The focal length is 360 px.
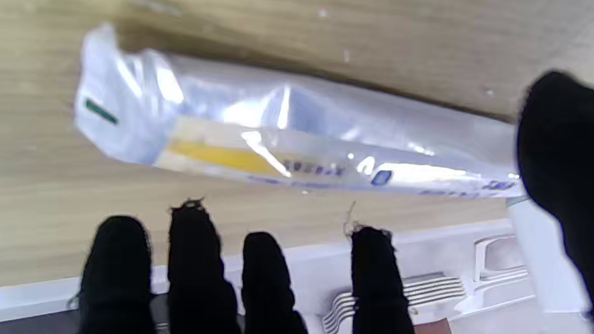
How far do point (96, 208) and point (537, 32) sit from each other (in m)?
0.205

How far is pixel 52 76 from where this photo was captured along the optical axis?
0.303 ft

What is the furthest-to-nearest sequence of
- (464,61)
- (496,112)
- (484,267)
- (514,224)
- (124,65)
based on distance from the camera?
(484,267)
(514,224)
(496,112)
(464,61)
(124,65)

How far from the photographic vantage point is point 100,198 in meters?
0.176

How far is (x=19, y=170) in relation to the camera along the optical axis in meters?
0.136

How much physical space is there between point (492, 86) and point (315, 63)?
7.2 centimetres

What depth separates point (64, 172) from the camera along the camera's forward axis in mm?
144

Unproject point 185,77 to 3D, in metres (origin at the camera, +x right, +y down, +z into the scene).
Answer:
(-0.025, -0.020, 0.082)

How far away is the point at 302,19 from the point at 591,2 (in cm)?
8.0

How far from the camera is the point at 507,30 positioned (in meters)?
0.099

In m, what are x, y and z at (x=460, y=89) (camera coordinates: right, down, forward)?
(0.059, -0.028, 0.126)

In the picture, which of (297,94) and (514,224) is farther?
(514,224)

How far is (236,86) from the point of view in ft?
0.286

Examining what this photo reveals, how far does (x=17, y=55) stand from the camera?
0.274ft

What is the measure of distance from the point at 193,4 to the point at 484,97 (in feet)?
0.364

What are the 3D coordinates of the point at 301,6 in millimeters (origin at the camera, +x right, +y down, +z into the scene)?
(1, -37, 81)

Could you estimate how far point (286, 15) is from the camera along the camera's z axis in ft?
0.274

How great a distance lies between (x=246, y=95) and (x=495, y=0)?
0.220ft

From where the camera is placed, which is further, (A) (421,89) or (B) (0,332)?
(B) (0,332)

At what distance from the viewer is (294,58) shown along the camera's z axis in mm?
97

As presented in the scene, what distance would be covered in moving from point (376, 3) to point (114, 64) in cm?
6.0

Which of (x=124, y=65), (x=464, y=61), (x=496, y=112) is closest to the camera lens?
(x=124, y=65)

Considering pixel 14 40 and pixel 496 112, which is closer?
pixel 14 40
